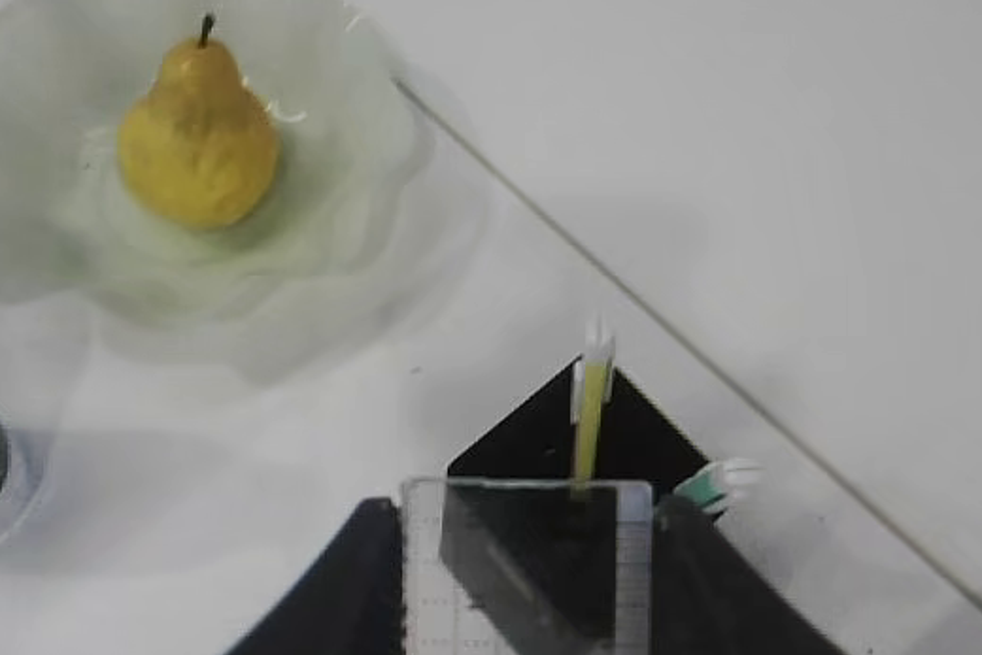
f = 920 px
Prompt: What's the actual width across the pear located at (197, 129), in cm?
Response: 7.2 centimeters, roughly.

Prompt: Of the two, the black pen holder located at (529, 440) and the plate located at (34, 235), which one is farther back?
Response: The plate is farther.

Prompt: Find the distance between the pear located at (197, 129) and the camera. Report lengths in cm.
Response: About 41.7 centimeters.

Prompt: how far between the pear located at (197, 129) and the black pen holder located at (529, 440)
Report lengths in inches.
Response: About 8.3 inches.

